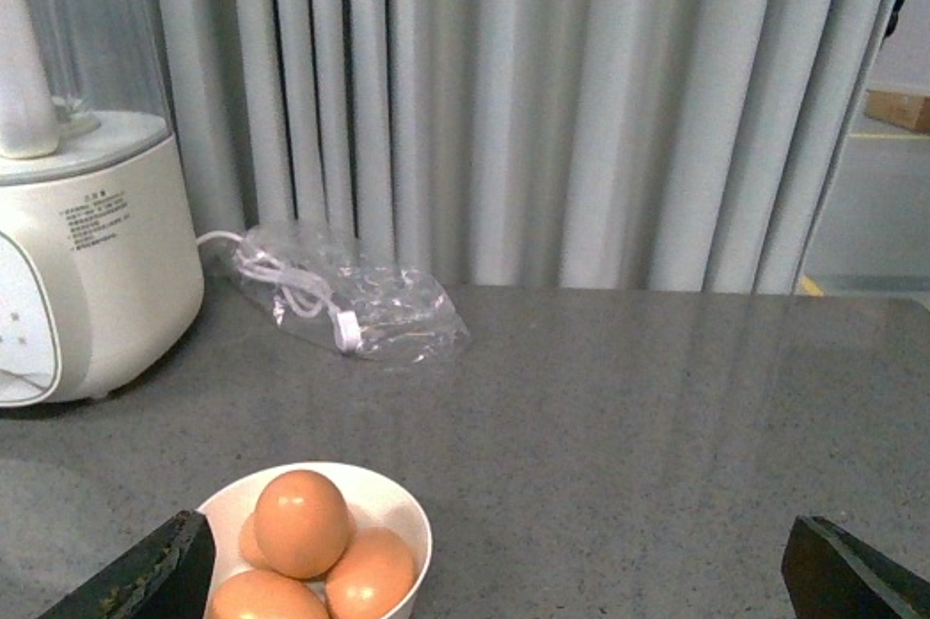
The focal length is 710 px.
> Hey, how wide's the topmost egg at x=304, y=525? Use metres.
0.044 m.
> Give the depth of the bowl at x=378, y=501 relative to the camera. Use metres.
0.370 m.
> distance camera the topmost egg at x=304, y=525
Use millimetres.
324 mm.
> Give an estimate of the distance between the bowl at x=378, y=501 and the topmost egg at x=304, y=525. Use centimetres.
5.5 cm.
